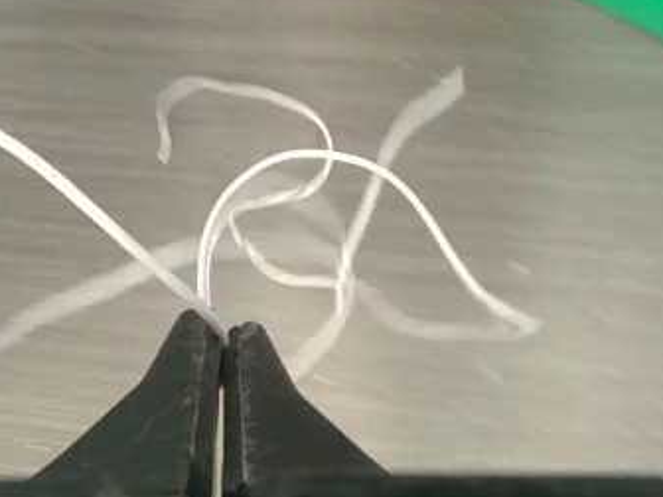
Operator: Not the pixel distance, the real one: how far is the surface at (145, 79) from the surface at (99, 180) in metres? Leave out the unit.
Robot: 0.05
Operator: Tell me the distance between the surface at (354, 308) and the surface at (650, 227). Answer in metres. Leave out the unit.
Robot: 0.14
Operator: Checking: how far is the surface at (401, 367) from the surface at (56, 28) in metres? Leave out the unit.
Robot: 0.23
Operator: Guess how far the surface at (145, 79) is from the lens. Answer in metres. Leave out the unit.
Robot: 0.40
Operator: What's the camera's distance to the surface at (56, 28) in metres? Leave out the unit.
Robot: 0.40
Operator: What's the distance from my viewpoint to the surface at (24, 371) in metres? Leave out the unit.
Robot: 0.42
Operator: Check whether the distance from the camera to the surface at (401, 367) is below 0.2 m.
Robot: no
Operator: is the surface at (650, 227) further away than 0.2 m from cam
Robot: yes
